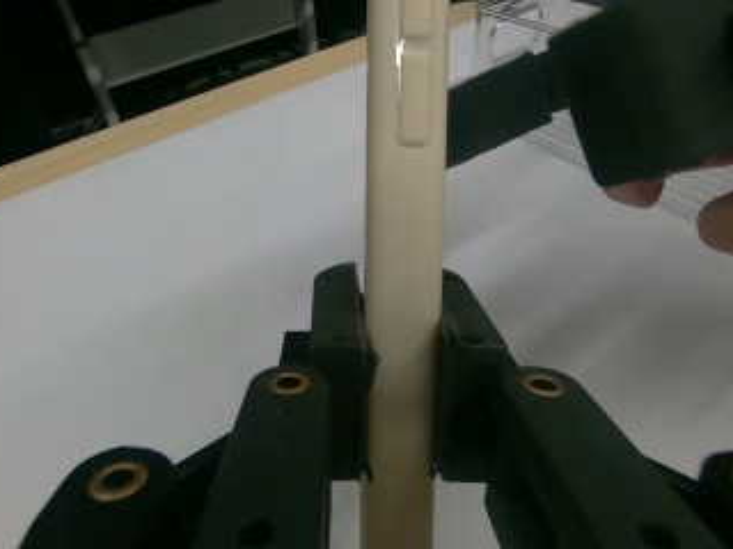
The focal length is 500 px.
The distance from the camera to the point at 429,355 is 84 mm.
The point at 294,426 is at a depth of 63 mm.
The camera sees the point at 404,252 at a depth of 82 mm.
From the point at 294,426 to the point at 46,207 it is 336 mm.
Relative to the camera, the point at 420,348 sits at a depth of 84 mm.
